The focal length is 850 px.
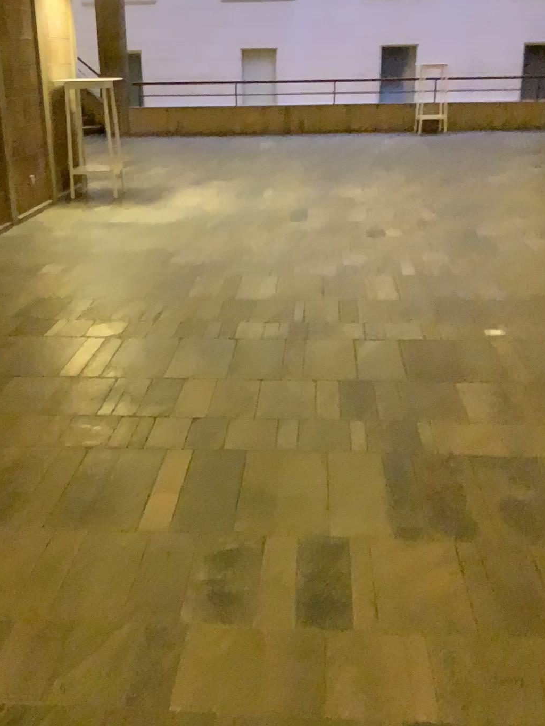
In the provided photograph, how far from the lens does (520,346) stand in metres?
4.27

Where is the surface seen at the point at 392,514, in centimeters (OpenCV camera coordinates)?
(39, 49, 275)

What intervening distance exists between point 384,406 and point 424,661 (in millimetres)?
1588

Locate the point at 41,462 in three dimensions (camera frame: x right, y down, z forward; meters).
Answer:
(-0.85, 0.37, 3.09)

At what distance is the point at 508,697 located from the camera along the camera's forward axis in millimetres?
1960

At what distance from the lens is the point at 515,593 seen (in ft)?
7.70

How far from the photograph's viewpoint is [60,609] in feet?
7.44

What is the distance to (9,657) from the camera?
2081mm

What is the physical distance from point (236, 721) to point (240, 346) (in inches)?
101

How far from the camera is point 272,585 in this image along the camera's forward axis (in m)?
2.38

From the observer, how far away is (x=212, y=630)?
2.19 metres

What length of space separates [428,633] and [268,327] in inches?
103

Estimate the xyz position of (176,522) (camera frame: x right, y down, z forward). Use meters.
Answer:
(-0.31, 0.51, 2.70)

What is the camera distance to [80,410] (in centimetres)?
353

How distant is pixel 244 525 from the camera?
2.68m

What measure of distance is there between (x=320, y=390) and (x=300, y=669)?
1.80m
